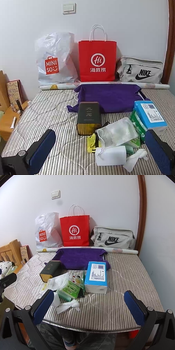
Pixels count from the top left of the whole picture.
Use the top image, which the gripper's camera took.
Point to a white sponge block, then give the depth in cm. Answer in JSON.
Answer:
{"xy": [111, 155], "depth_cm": 22.4}

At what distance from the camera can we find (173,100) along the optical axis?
50.6 centimetres

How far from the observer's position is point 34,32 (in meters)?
0.644

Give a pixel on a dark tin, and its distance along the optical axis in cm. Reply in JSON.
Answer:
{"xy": [89, 118], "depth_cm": 33.5}

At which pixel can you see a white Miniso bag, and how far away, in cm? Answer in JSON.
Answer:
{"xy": [53, 60], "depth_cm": 58.0}

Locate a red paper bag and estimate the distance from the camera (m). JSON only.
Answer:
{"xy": [97, 60], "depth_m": 0.638}

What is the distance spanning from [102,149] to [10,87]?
0.933m

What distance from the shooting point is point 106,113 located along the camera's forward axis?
441 mm

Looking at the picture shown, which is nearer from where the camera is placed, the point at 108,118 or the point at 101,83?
the point at 108,118

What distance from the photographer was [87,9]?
0.585 meters

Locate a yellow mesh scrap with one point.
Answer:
(91, 142)

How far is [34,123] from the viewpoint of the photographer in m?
0.400

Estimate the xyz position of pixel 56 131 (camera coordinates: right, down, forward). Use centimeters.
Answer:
(-11.9, 15.9, 36.3)

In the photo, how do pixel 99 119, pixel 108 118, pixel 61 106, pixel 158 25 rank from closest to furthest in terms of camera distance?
pixel 99 119, pixel 108 118, pixel 61 106, pixel 158 25

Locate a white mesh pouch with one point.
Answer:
[117,133]

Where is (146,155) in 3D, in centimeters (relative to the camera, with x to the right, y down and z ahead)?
(18.0, 20.8, 24.6)

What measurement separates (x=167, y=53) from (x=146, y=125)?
0.745 m

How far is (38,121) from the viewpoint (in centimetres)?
41.2

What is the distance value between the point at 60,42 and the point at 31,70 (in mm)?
380

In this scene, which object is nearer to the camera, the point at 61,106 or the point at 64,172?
the point at 64,172

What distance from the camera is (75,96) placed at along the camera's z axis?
57.7 cm

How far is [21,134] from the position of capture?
34.1 cm

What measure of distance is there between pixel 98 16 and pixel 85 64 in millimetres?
356
